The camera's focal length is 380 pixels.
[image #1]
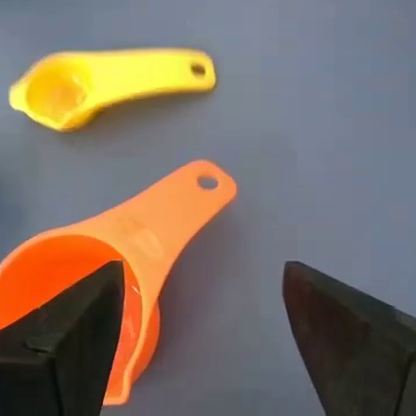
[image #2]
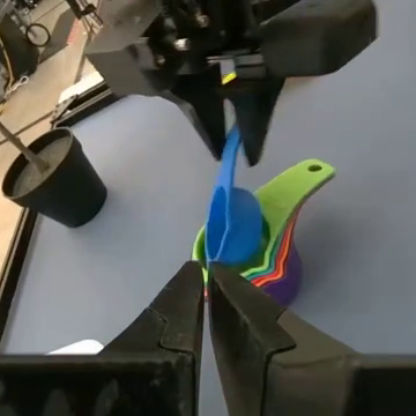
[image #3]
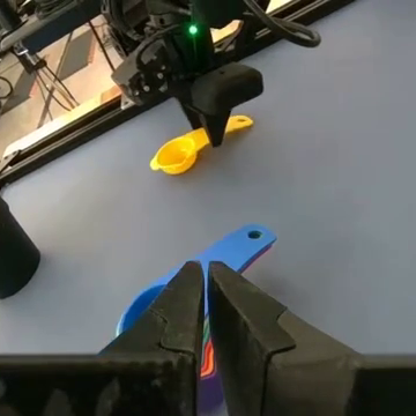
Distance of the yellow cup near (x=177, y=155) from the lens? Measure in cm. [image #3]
46.7 centimeters

